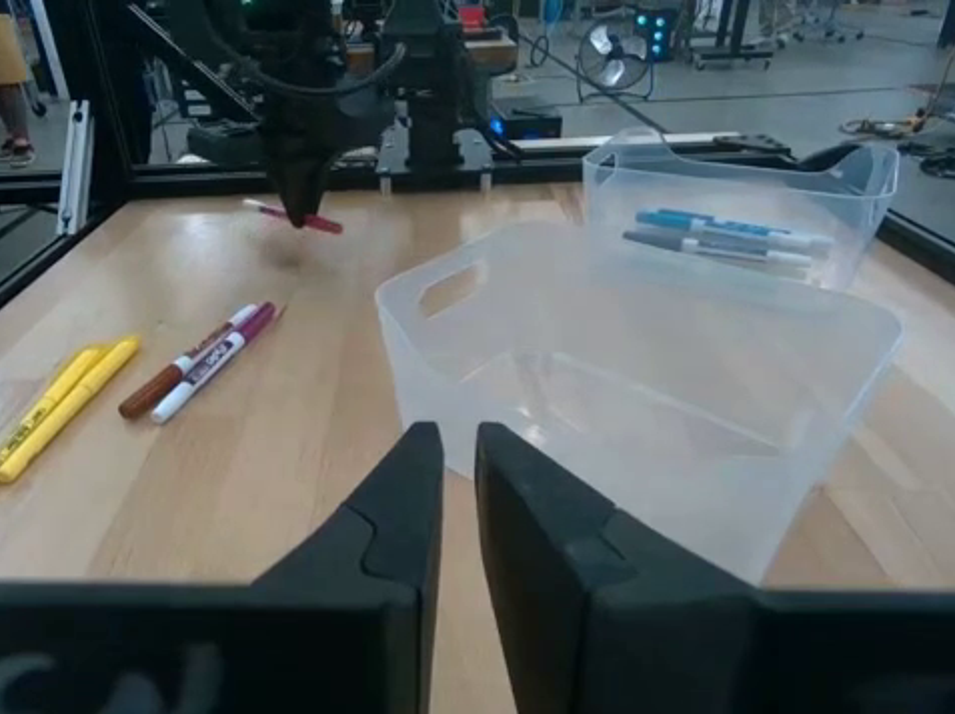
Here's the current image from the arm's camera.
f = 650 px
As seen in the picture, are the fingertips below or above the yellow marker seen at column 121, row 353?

Below.

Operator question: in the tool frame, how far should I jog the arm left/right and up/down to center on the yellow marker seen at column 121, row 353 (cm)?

Left by 19.1 cm and down by 9.0 cm.

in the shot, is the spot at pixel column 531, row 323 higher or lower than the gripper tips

Higher.

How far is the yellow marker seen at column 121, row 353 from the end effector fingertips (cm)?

36.8 cm.

